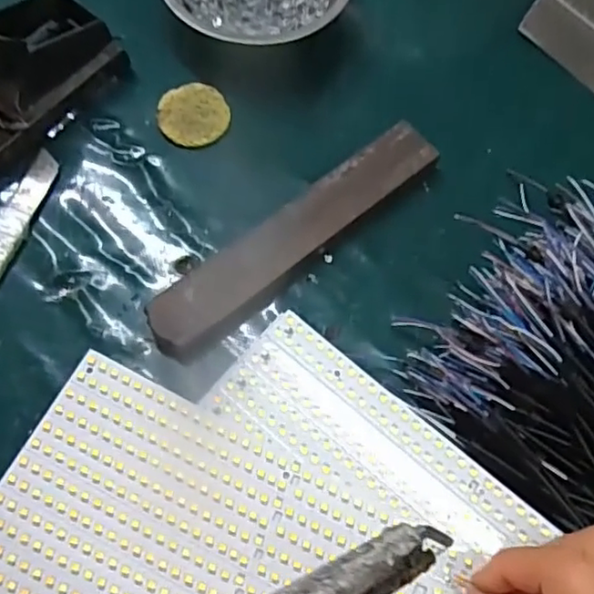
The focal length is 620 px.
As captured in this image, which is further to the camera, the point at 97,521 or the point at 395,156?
the point at 395,156

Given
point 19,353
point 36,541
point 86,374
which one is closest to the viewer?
point 36,541

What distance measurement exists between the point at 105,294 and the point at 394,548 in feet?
0.739

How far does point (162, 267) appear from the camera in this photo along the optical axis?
1.201 ft

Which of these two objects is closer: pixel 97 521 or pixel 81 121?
pixel 97 521

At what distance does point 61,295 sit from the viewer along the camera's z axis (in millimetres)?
354

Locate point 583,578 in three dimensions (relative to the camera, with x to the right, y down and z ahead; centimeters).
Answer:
(10.3, 10.2, 22.4)

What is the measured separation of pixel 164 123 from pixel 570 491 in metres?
0.319

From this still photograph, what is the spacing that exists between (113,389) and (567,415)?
220mm

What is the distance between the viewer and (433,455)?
0.298 meters

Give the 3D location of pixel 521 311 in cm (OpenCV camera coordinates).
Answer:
(11.1, 0.7, 30.6)

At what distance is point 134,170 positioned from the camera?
15.40 inches

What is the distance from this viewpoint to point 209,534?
0.916 feet

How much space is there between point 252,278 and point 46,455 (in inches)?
5.45

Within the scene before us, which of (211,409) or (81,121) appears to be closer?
(211,409)

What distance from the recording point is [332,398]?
30.7 cm

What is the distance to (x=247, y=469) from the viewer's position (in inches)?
11.43

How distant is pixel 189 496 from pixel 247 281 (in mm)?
121

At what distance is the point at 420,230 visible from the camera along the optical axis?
1.260 feet

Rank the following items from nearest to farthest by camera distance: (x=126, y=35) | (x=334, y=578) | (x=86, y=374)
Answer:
(x=334, y=578), (x=86, y=374), (x=126, y=35)

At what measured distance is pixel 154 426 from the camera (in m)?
0.295

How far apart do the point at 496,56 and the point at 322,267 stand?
0.220 m

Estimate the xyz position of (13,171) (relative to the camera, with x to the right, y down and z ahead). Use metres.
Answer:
(-0.174, -0.077, 0.381)
